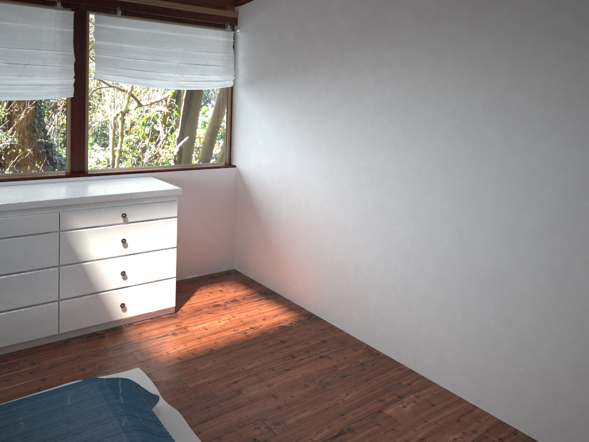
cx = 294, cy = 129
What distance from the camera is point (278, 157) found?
3.90 meters

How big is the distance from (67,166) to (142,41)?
42.7 inches

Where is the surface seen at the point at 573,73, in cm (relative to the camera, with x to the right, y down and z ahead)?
(120, -24, 216)

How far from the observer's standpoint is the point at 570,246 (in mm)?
2174

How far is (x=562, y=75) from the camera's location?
2.19m

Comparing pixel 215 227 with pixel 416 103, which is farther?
pixel 215 227

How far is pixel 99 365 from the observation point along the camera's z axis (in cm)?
280

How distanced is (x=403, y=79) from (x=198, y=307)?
2.17 m

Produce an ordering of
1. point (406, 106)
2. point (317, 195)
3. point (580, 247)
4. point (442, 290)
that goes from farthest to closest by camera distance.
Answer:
point (317, 195) > point (406, 106) > point (442, 290) > point (580, 247)

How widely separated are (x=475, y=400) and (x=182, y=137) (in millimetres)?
2806

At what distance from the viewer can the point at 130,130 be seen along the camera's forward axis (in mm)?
3924

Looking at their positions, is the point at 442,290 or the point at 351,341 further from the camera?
the point at 351,341

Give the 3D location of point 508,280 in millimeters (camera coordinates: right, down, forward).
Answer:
(1023, 721, 2403)

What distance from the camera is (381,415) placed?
244 cm

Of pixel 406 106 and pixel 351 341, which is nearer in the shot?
pixel 406 106

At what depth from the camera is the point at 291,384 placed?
2.68 m

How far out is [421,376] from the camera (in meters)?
2.81

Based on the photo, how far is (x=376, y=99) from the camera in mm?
3073

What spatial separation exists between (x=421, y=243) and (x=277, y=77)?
5.68 feet

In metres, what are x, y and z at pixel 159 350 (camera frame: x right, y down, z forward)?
(-0.80, 1.31, 2.98)

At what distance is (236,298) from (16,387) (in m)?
1.58

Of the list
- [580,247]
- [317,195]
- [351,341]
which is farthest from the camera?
[317,195]

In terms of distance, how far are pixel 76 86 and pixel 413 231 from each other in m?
2.57
